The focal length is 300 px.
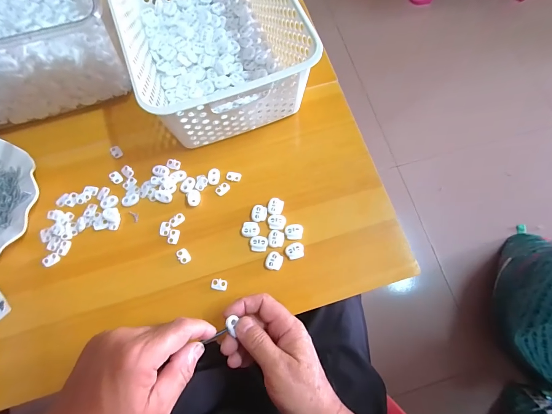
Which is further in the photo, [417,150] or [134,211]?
[417,150]

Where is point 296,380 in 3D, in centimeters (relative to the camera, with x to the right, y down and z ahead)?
(1.9, 15.6, 27.0)

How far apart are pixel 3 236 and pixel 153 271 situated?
19.6 cm

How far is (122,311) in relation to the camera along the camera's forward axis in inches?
14.12

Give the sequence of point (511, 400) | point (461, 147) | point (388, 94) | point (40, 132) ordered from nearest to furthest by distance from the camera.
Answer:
point (40, 132) → point (511, 400) → point (461, 147) → point (388, 94)

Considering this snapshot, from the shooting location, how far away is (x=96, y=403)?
210 millimetres

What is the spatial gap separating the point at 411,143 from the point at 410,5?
23.16 inches

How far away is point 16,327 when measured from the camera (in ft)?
1.169

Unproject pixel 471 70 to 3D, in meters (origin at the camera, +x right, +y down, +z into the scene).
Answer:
(0.778, -0.544, 1.197)

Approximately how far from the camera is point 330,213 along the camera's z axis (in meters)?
0.393

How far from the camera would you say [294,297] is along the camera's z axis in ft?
1.195

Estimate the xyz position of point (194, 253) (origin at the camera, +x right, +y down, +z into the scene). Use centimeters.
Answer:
(-10.2, 5.9, 37.8)

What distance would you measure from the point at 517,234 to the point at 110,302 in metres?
1.058

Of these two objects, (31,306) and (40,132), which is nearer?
(31,306)

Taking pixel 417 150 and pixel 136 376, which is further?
pixel 417 150

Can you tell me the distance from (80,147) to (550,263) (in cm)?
93.4

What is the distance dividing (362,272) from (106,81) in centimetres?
41.5

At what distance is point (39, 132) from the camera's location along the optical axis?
17.02 inches

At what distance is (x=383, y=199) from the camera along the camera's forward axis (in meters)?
0.393

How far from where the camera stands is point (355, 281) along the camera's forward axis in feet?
1.212

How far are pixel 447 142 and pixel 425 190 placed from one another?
0.232m

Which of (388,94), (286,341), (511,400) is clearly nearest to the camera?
(286,341)

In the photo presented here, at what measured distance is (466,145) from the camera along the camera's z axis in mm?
998
